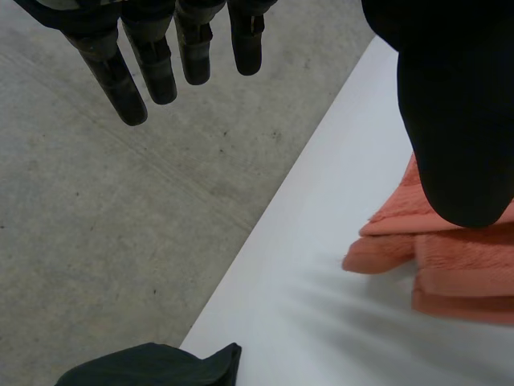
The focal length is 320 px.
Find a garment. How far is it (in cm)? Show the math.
Pixel: (150, 363)
Edges: (83, 364), (238, 364)
Size in pixels = 238 − 83 = 155 px
True size ≈ 18.3 cm
Depth = focal length × true size / size in pixels = 320 × 18.3 / 155 = 37.8 cm
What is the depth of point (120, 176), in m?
0.598
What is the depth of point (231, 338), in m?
0.448
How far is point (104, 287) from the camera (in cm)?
57.1
